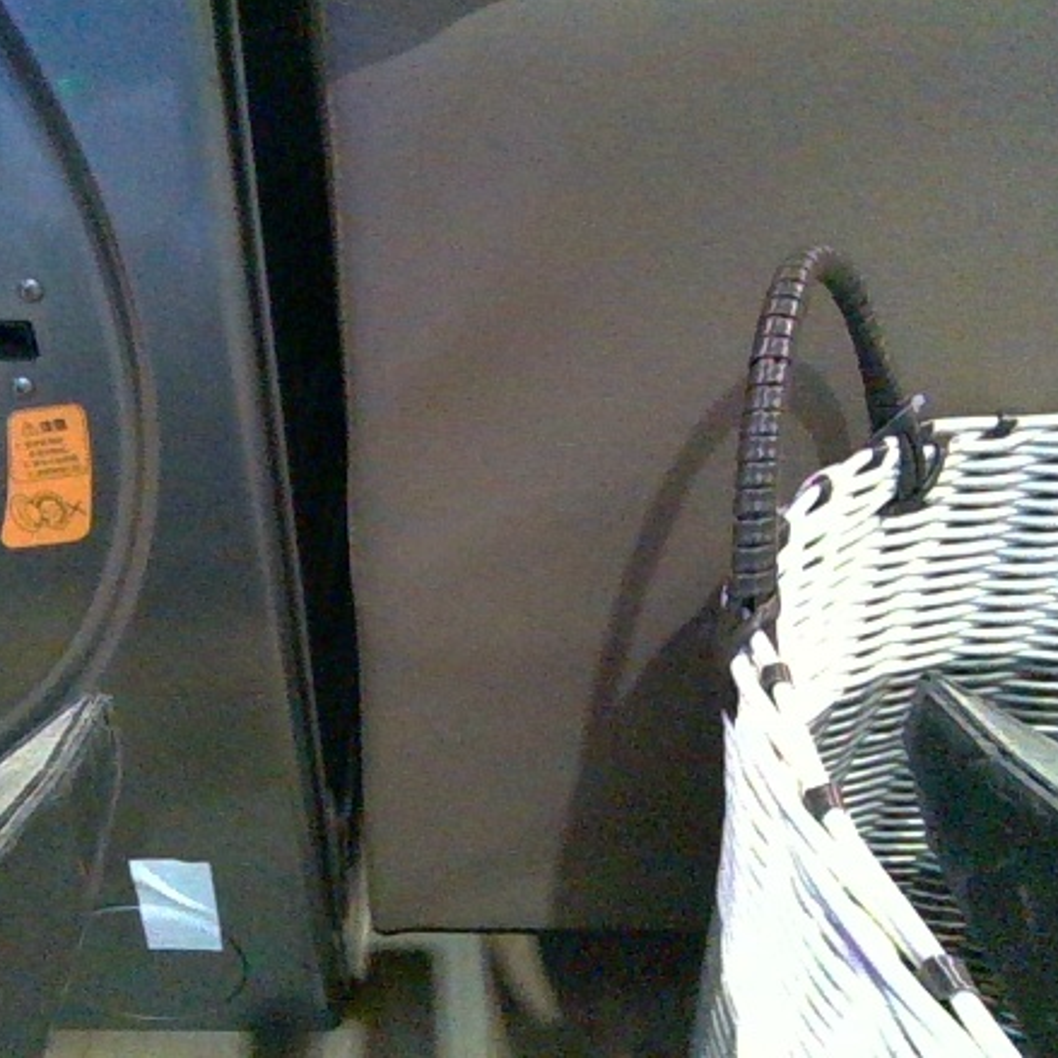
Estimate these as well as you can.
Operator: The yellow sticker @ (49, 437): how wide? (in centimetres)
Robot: 3.3 centimetres
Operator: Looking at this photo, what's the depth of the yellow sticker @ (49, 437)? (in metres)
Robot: 0.364 metres
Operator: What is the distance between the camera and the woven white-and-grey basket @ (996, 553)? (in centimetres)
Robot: 38.6 centimetres
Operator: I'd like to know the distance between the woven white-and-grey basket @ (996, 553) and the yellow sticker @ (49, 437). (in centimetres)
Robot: 37.8 centimetres
